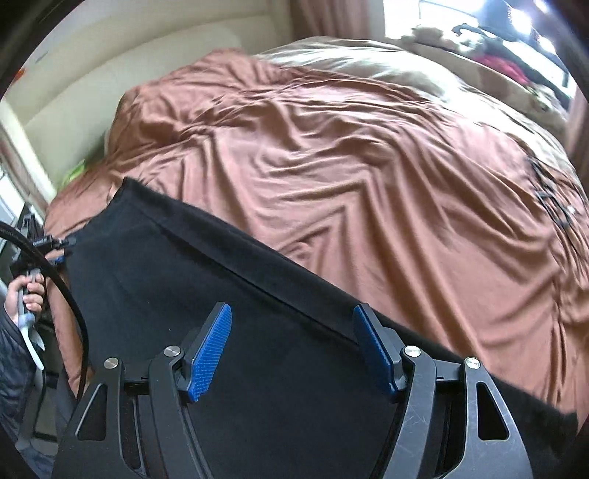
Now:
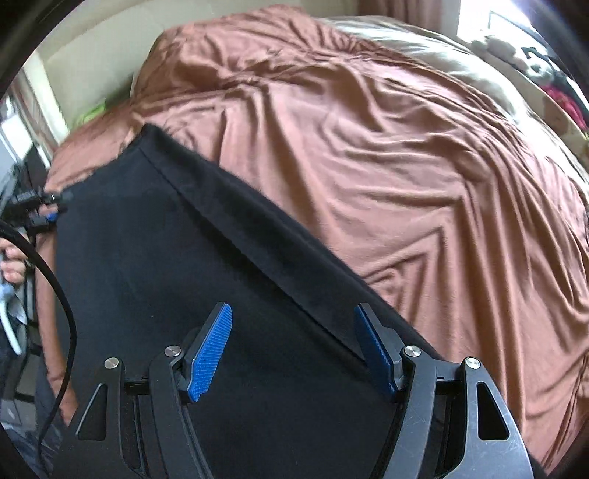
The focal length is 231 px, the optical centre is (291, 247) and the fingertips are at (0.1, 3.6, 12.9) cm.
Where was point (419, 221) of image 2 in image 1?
[324, 206]
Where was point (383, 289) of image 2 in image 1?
[294, 256]
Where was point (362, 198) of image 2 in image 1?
[281, 202]
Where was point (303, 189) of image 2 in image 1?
[238, 205]
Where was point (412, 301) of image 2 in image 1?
[319, 260]
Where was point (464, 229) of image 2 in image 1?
[366, 203]
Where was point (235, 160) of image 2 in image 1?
[193, 195]
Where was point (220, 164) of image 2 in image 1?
[184, 200]
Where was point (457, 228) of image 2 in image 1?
[362, 204]
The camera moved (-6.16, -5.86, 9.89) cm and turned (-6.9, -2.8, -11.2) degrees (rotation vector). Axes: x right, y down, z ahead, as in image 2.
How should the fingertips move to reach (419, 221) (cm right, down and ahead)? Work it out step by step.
Same point in image 1: (324, 206)
Lens distortion: too large to triangulate
Depth ~ 23.5 cm
Right of the camera ~ 14.7 cm
Down from the camera ~ -3.0 cm
From the fingertips = (right, down, depth) - fingertips = (14.7, -3.0, 23.5) - (0.1, 3.6, 12.9) = (14.6, -6.6, 10.6) cm
Between the fingers? no
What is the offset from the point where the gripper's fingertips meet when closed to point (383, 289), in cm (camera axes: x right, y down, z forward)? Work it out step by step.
Same point in image 1: (294, 256)
Lens distortion: small
Corrected for the turn = (294, 256) rotated by (6.9, 2.8, 11.2) degrees = (306, 230)
Shift in x = 306 - 383 = -77 px
Pixels from centre = 306 - 291 = 15 px
Depth = (focal length * move right - pixels from centre * move ahead) / shift = (231 * (-6.16) - 15 * 9.89) / (-77) = (-1422.96 - 148.35) / (-77) = -1571.31 / (-77) = 20.4 cm
Right of the camera ~ 8.6 cm
Down from the camera ~ 4.0 cm
From the fingertips = (right, down, depth) - fingertips = (8.6, 4.0, 20.4) - (0.1, 3.6, 12.9) = (8.5, 0.4, 7.5) cm
Between the fingers? no
